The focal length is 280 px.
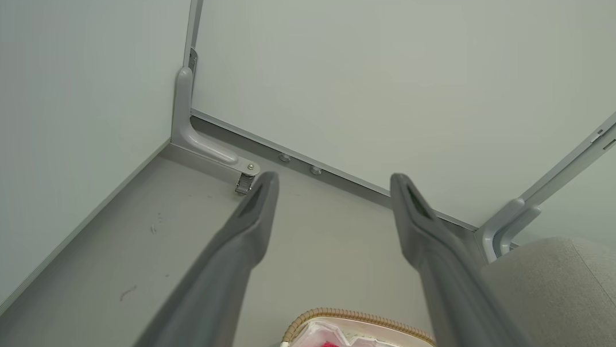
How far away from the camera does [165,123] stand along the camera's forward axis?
1.771 feet

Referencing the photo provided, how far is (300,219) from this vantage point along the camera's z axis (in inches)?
26.62

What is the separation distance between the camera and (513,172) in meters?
0.680

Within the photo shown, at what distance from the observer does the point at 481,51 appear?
520mm

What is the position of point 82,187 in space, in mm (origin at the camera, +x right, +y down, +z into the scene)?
(-299, 19, 383)

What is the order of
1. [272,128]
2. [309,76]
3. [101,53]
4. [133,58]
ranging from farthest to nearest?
[272,128], [309,76], [133,58], [101,53]

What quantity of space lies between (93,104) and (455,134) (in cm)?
67.3

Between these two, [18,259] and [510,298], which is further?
[510,298]

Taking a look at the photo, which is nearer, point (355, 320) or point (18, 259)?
point (18, 259)

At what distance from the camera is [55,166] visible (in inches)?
12.58

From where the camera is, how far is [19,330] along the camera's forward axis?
0.369 m

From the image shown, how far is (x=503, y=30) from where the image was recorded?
19.33 inches

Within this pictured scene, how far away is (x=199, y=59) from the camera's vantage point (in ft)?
1.993

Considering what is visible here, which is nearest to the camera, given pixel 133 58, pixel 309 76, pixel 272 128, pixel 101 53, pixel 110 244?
pixel 101 53

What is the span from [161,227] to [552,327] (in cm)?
70.0

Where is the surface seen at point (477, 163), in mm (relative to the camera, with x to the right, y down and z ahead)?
(427, -25, 677)

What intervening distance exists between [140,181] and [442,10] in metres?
0.676

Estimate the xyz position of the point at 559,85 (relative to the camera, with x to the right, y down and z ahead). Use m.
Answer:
(0.529, -0.184, 0.538)

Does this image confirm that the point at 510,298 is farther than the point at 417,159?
No

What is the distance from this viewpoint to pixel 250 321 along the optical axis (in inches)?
19.09

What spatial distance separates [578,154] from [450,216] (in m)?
0.347

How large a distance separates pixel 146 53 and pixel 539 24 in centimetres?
66.9

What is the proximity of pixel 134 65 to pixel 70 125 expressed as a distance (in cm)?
11.3
